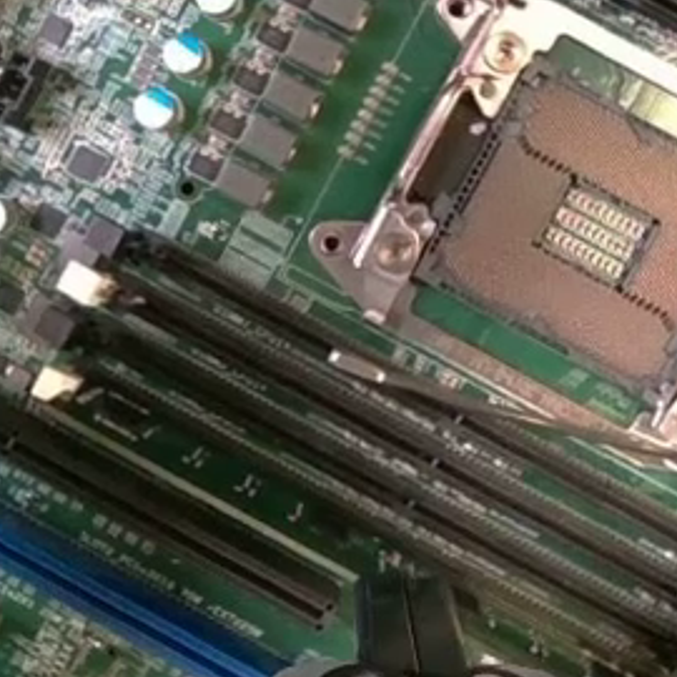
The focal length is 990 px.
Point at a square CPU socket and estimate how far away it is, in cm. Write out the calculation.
Pixel: (593, 231)
Endpoints: (536, 333), (651, 127)
Apparent size = sqrt((651 - 536)^2 + (333 - 127)^2) = 236 px
Actual size ≈ 4.9 cm
Distance from the camera = focal length * actual size / apparent size = 990 * 4.9 / 236 = 20.6 cm
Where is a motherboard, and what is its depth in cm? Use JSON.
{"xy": [269, 262], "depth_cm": 21.1}
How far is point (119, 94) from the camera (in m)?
0.21
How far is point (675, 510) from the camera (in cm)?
20.7
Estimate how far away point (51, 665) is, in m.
0.21
